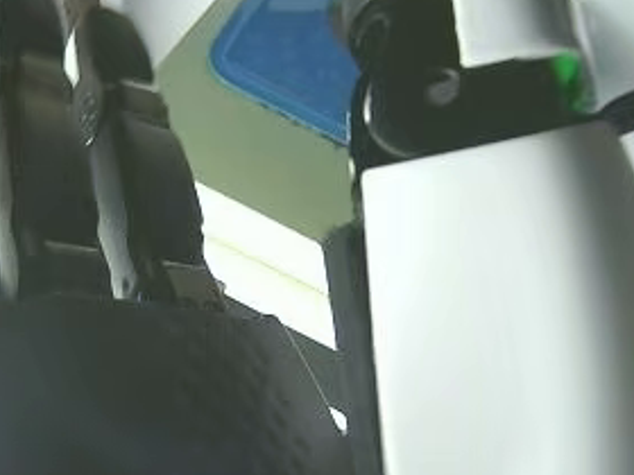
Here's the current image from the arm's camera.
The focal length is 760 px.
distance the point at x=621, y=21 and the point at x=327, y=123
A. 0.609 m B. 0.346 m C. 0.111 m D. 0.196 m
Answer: D
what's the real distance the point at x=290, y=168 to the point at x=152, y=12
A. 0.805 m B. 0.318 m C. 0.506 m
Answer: B
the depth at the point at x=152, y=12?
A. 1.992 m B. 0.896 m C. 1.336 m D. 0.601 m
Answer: D
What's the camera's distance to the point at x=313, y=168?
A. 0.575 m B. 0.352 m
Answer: B
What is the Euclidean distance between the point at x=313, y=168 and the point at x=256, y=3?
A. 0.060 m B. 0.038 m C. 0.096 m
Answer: C
